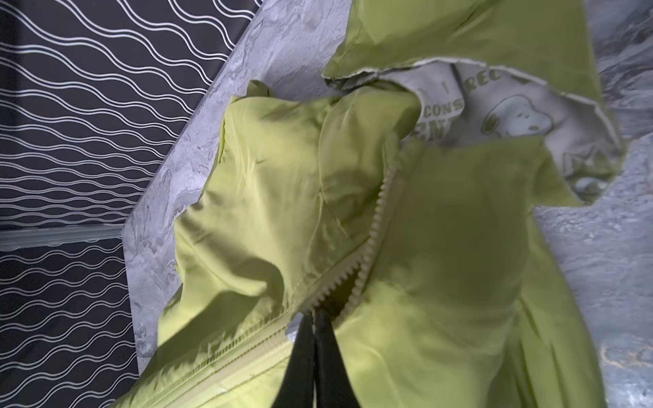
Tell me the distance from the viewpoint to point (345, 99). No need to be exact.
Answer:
Point (345, 99) appears at a camera distance of 7 in.
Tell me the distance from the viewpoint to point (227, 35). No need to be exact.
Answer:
Point (227, 35) appears at a camera distance of 15 in.
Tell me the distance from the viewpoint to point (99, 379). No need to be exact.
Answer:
Point (99, 379) appears at a camera distance of 24 in.
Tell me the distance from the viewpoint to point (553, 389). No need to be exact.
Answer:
Point (553, 389) appears at a camera distance of 5 in.
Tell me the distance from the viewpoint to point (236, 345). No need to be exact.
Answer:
Point (236, 345) appears at a camera distance of 6 in.
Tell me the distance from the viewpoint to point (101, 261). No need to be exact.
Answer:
Point (101, 261) appears at a camera distance of 29 in.
